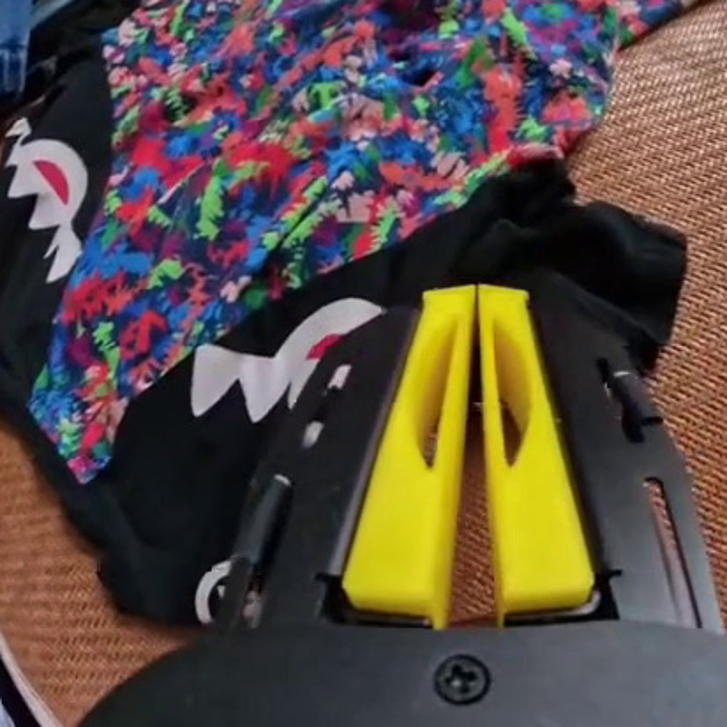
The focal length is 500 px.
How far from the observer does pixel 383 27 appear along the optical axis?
0.276 meters

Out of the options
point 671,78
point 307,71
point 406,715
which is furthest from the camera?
point 307,71

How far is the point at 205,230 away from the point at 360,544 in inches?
9.22

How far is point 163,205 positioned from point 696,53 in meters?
0.332

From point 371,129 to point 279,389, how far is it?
0.142 m

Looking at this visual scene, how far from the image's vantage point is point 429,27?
269mm

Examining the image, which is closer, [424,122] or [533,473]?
[533,473]

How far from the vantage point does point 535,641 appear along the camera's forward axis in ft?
0.163

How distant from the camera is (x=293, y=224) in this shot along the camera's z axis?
247mm

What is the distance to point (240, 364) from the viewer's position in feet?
0.802

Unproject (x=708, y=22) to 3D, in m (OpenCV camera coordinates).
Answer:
(0.203, -0.213, 0.209)

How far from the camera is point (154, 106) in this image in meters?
0.317

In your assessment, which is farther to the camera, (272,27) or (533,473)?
(272,27)

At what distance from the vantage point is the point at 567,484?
2.82 inches

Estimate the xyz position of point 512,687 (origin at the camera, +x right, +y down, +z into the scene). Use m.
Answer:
(0.014, 0.035, 0.047)

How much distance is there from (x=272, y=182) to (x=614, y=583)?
0.255m

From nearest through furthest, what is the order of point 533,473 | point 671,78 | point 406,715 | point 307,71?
point 406,715
point 533,473
point 671,78
point 307,71

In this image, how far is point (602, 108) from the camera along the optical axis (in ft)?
0.713

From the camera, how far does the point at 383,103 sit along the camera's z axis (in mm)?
253

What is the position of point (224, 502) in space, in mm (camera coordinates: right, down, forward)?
(-65, 63, 227)

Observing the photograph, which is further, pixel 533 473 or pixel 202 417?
pixel 202 417

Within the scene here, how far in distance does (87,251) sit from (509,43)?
28.6 centimetres
